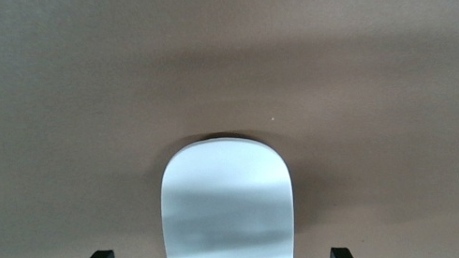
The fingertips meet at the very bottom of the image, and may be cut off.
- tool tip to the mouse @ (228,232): 12 millimeters
